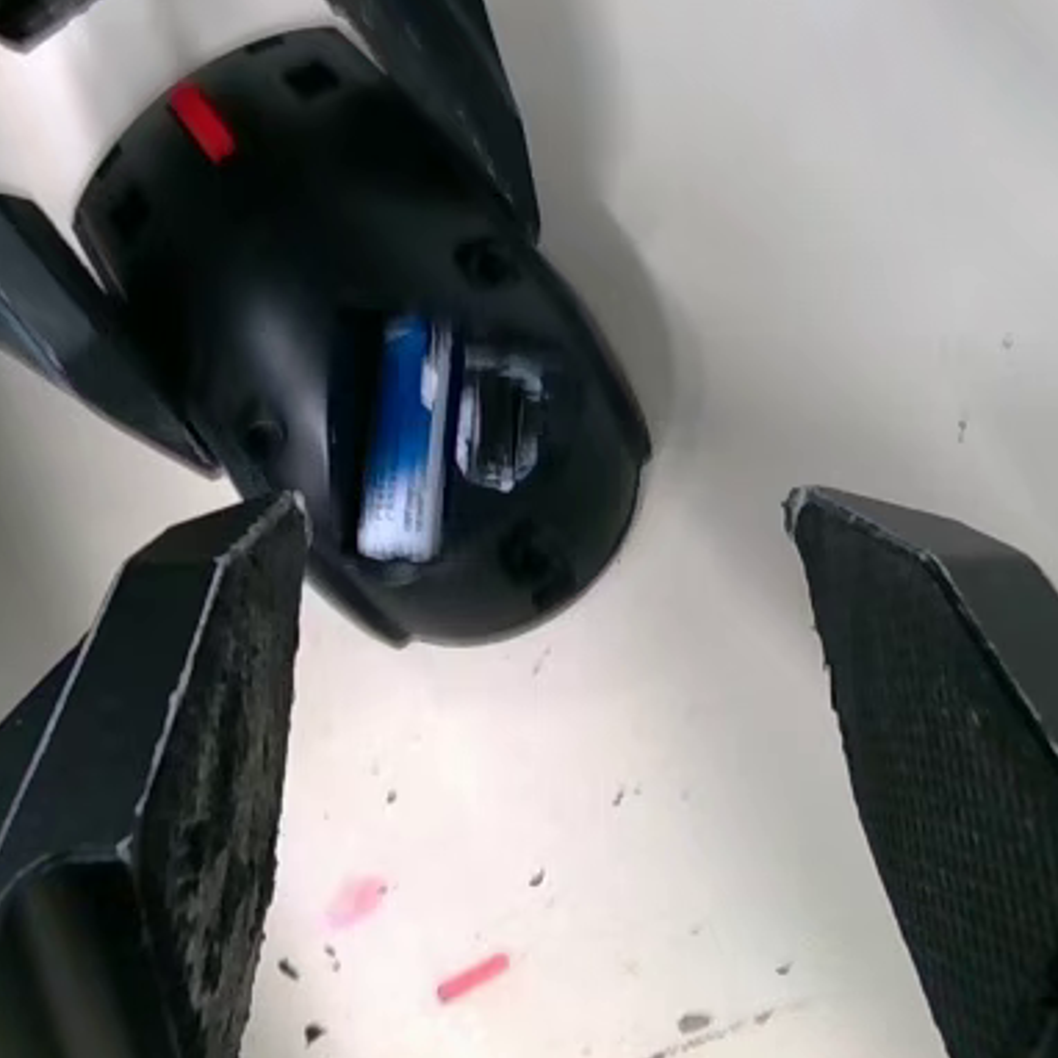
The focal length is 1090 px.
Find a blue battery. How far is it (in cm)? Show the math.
Pixel: (402, 472)
Edge pixels: (396, 559), (424, 320)
Size in the image = sqrt((424 - 396)**2 + (559 - 320)**2) = 241 px
Real size ~ 3.3 cm
Depth = focal length * real size / size in the image = 1090 * 3.3 / 241 = 14.9 cm
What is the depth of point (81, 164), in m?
0.196
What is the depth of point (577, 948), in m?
0.160
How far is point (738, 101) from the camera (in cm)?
18.0
